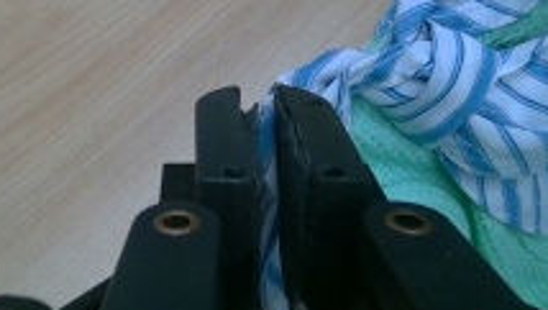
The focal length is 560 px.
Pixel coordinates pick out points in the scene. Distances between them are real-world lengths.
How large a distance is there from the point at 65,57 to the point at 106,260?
76 mm

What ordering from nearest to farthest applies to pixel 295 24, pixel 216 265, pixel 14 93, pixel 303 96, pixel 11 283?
pixel 216 265, pixel 303 96, pixel 11 283, pixel 14 93, pixel 295 24

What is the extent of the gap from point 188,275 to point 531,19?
9.3cm

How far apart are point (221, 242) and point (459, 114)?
5.5 centimetres

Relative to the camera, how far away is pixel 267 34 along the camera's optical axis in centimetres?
21.0

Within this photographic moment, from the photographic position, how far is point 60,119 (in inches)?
7.30

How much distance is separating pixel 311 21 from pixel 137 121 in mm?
78

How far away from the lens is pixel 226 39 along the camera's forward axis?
0.678ft

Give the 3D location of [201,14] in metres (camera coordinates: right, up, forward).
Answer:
(-0.028, 0.055, 0.209)

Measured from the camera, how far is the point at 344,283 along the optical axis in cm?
8.0

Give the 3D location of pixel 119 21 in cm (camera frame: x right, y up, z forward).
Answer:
(-5.9, 5.1, 20.3)

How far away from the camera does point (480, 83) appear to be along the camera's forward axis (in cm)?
10.5

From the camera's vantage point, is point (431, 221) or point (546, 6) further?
point (546, 6)

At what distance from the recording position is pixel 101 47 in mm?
198

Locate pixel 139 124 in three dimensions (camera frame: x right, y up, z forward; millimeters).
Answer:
(-47, 11, 189)

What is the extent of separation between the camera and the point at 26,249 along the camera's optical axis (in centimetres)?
16.8

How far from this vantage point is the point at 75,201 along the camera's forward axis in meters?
0.176

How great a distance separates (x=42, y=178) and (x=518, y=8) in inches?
5.69

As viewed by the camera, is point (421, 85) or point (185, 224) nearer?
point (185, 224)

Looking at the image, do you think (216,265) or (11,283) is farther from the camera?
(11,283)

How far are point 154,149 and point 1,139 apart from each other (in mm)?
53

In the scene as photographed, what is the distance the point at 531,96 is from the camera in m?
0.110

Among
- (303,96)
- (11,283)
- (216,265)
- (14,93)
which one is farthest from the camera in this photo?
(14,93)
